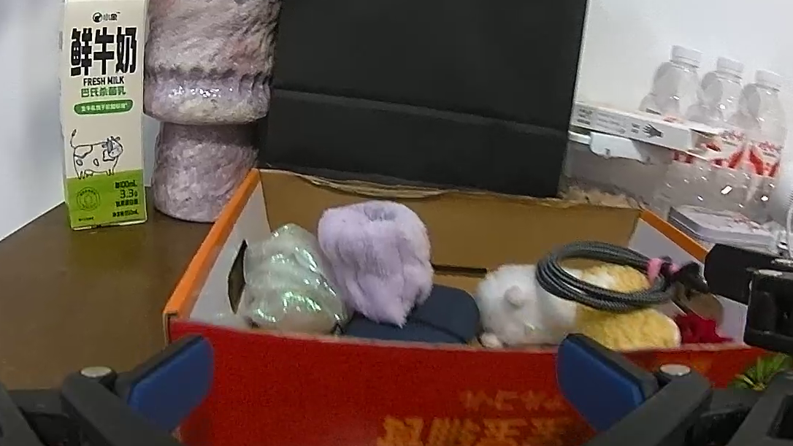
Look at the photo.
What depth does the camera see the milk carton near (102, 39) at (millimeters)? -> About 389 mm.
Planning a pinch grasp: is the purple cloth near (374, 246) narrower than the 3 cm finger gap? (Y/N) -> N.
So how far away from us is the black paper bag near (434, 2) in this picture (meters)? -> About 0.422 m.
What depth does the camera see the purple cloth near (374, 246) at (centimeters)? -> About 26.9 cm.
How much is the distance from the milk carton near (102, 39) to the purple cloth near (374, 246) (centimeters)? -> About 30.0 cm.
